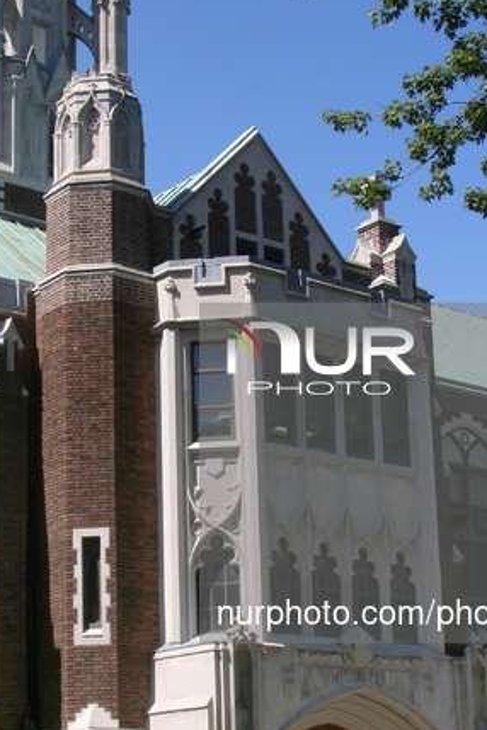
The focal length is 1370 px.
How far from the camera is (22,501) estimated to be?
24.0 meters

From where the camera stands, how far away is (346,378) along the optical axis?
2604 centimetres

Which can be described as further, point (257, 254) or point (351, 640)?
point (257, 254)

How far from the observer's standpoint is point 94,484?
76.5 ft

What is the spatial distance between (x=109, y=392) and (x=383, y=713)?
745 centimetres

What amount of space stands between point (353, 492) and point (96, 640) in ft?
18.6

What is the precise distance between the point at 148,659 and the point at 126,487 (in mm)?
2980

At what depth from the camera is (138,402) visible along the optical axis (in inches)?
952

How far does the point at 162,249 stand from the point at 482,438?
10.6 meters

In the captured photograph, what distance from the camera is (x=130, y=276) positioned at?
2476 cm

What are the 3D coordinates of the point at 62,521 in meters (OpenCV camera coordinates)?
(-3.11, 2.68, 23.25)

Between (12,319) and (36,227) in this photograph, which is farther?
(36,227)

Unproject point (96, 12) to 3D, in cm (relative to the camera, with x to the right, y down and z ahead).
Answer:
(-414, -985, 3914)

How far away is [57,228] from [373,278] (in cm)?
771

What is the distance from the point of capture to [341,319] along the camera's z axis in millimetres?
26255

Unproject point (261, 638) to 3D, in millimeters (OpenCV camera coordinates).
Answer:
(297, 4499, 22200)

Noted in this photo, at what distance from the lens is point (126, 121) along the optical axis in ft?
86.0

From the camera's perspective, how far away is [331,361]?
26108 millimetres

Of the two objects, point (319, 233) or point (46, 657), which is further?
point (319, 233)

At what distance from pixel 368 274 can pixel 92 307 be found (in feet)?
25.6

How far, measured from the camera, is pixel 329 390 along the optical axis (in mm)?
25499
